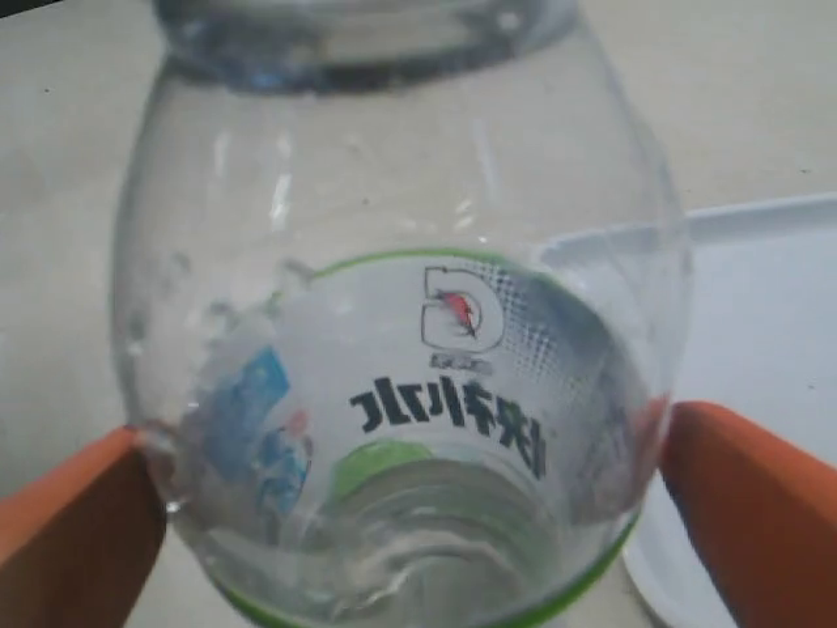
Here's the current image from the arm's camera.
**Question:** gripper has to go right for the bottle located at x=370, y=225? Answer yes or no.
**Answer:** no

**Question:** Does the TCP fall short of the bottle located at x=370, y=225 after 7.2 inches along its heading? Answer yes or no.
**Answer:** yes

